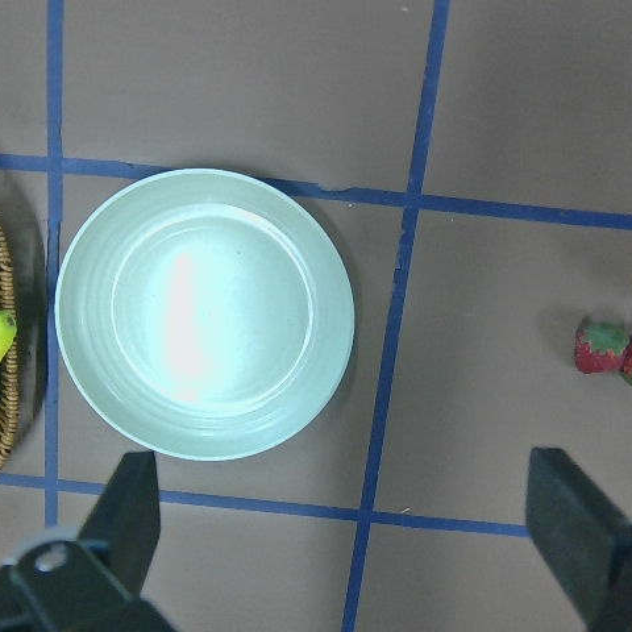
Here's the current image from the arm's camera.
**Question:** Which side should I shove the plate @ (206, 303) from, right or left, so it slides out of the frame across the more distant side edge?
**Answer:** Left.

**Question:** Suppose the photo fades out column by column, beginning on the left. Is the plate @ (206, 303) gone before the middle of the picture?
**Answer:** Yes.

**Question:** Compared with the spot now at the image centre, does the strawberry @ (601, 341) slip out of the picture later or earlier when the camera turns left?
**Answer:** Earlier.

